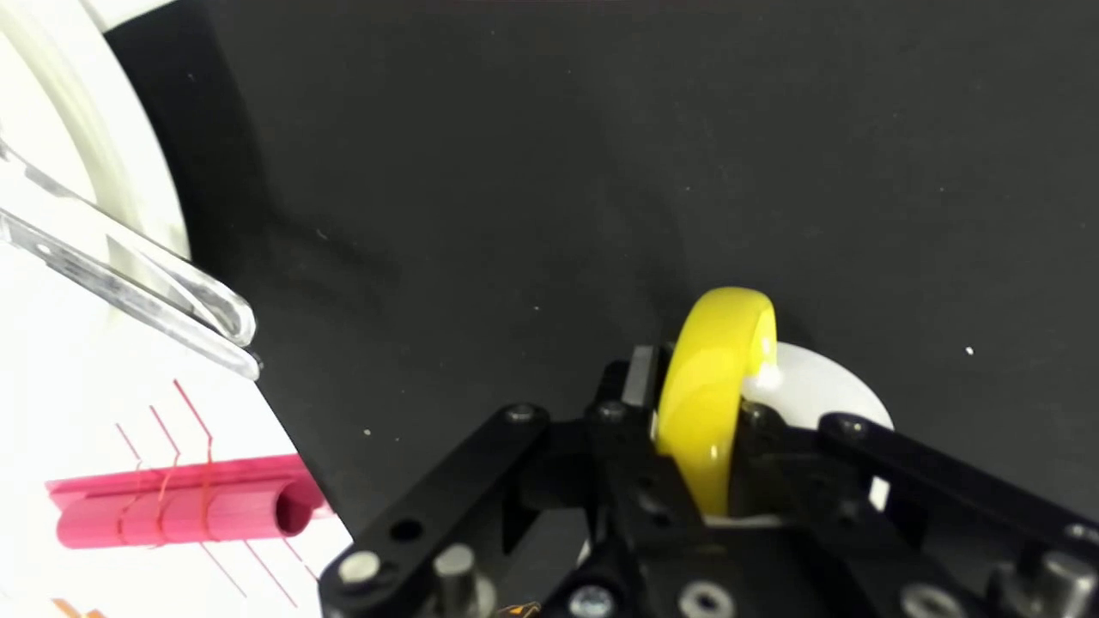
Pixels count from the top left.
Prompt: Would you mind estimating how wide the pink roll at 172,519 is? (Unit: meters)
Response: 0.042

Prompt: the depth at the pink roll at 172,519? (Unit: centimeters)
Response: 29.2

